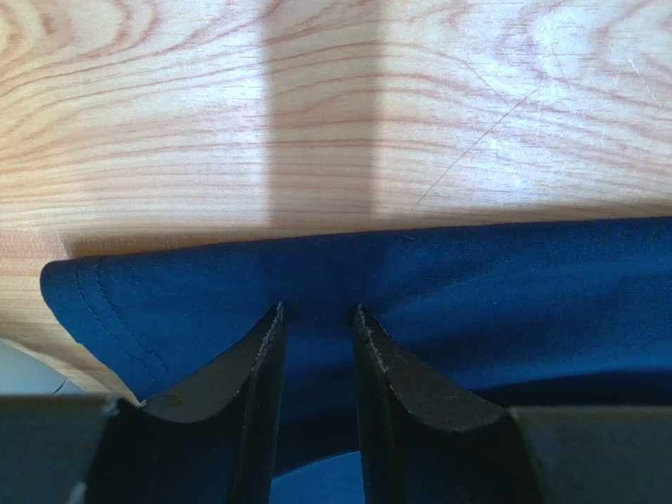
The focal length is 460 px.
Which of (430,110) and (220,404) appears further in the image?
(430,110)

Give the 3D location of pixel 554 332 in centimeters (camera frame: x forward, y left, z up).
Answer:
(14.7, -7.0, -2.6)

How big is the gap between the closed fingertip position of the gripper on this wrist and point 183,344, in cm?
5.4

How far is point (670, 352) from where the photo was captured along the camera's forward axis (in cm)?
14.8

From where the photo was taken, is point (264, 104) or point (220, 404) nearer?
point (220, 404)

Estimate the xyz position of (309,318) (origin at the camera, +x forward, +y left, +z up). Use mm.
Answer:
(151, 9, -22)

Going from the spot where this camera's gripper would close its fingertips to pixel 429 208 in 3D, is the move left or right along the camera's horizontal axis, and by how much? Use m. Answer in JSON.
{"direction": "right", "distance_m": 0.032}

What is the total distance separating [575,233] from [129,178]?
4.96 inches

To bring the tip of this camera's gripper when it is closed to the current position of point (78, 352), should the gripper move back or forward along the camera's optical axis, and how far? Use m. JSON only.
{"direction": "forward", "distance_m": 0.027}

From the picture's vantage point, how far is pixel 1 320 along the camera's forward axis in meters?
0.169

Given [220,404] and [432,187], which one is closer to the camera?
[220,404]

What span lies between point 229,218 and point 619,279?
11.6 cm

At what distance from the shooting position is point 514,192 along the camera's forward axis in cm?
12.3

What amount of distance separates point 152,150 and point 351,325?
0.082 m

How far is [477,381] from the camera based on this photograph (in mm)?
163

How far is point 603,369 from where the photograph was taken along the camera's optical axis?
0.155 metres

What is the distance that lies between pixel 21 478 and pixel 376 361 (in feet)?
0.240

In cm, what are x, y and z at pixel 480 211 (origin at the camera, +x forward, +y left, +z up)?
(12.7, -4.0, 1.1)

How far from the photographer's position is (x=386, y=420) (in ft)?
0.238

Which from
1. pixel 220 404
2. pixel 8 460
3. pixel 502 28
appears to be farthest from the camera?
pixel 502 28

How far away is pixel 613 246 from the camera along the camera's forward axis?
12.6cm

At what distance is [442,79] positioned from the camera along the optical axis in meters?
0.107

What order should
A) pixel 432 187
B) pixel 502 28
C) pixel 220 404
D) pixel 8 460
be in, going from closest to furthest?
1. pixel 8 460
2. pixel 220 404
3. pixel 502 28
4. pixel 432 187

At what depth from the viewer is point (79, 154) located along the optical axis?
0.410 feet

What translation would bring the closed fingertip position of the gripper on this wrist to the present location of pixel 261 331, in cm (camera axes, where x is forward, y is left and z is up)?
(-3.3, 1.4, 0.0)

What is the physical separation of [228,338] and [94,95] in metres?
0.088
